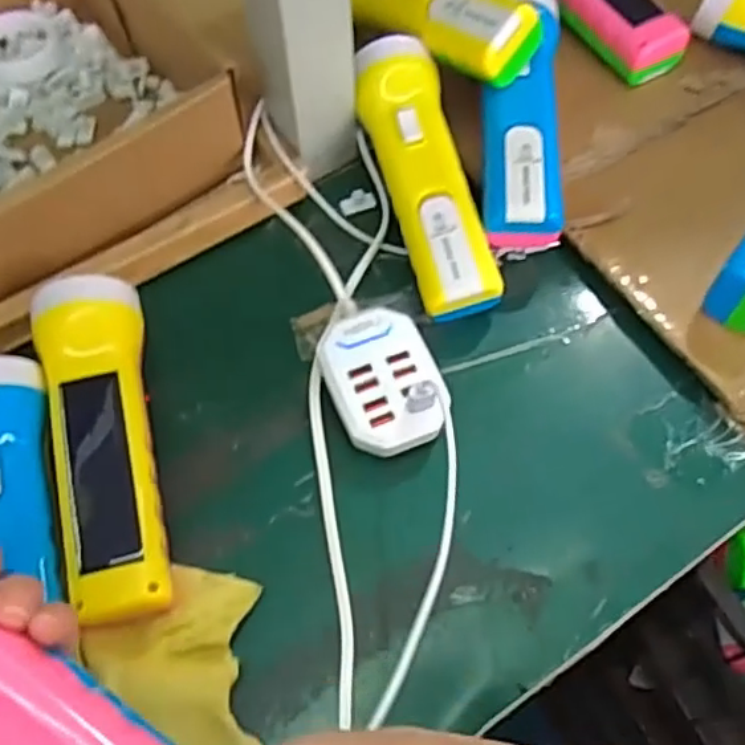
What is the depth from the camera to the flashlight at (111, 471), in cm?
36.8
